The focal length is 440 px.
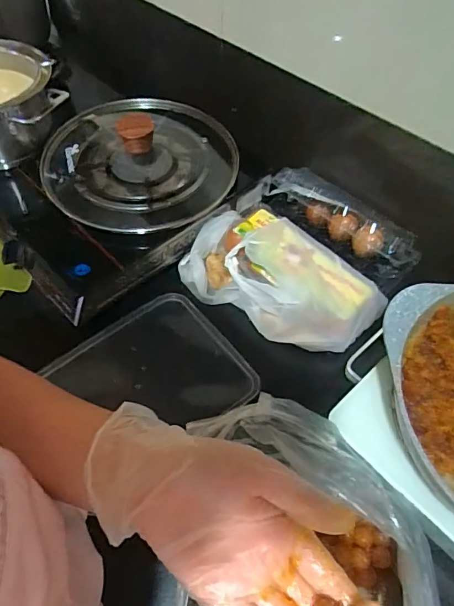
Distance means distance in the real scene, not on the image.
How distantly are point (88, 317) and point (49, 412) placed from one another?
1.035 ft

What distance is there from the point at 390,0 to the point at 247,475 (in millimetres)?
874

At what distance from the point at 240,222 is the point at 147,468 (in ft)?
1.41

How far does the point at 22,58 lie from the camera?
0.68 metres

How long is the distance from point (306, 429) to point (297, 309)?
0.18m

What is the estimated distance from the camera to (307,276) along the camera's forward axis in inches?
23.01

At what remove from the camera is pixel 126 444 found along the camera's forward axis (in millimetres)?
267

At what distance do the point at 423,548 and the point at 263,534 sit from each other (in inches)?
8.94

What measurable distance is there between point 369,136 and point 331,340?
393 mm

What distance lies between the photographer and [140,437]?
0.27 meters

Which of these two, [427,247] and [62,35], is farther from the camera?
[62,35]

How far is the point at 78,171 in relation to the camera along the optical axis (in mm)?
648

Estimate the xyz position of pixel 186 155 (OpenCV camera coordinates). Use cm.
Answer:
(-6.2, -22.9, 68.2)

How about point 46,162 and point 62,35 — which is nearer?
point 46,162

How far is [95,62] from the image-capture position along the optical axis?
1.00m

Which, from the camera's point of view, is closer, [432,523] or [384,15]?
[432,523]

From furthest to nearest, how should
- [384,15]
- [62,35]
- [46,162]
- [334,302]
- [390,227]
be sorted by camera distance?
[62,35], [384,15], [46,162], [390,227], [334,302]

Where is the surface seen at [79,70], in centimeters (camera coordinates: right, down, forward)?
(-35.0, -55.1, 104.1)

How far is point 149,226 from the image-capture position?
576 mm

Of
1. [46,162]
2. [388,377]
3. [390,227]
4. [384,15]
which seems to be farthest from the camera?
[384,15]

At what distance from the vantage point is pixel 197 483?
250 mm

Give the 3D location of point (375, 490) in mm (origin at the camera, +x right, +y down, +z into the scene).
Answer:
(140, 176, 413)

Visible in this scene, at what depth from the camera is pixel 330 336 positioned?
21.98 inches
